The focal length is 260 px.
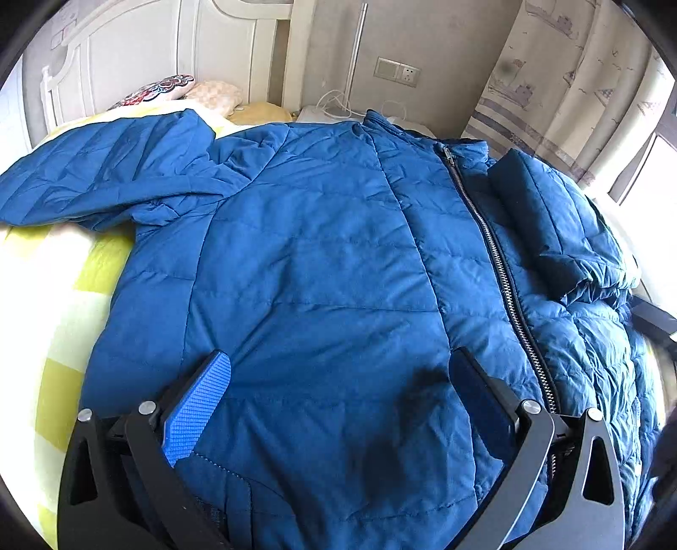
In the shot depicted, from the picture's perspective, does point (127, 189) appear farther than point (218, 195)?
No

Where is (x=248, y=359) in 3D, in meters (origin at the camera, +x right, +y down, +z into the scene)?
(-0.040, 0.034, 0.104)

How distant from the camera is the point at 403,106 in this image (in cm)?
85.4

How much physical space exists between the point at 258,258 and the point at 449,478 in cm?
14.6

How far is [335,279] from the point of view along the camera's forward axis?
5.50 inches

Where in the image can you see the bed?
(71,305)

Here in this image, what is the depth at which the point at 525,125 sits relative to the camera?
562 mm

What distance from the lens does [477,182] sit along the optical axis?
0.832 feet

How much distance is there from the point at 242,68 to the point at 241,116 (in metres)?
0.253

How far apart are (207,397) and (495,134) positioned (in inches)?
36.92

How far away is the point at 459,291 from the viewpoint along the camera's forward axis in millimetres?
150

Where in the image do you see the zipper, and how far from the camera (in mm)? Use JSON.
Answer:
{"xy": [495, 262], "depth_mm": 176}

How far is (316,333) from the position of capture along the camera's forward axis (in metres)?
0.117

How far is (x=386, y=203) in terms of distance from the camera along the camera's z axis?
0.195 metres

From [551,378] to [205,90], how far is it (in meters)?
1.042

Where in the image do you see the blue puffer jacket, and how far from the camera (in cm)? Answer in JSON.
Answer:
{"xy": [321, 262], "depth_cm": 14.6}

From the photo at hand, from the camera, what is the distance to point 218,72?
0.661 meters

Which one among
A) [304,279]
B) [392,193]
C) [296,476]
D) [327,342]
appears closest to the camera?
[296,476]

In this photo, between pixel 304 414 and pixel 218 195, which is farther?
pixel 218 195

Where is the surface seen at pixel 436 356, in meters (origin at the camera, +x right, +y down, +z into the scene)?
(0.047, 0.037, 0.118)
